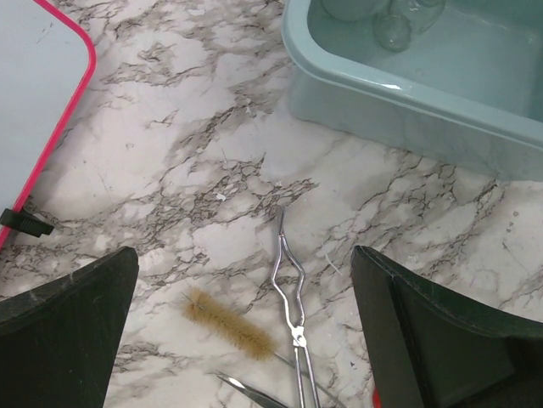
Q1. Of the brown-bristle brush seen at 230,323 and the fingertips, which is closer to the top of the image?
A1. the fingertips

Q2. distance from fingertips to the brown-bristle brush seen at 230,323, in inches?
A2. 7.1in

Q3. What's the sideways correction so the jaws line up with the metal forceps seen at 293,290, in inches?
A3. 1.4in right

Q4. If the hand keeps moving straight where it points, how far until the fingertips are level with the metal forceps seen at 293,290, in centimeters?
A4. 7.8cm

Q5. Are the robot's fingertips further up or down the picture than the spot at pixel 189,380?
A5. up

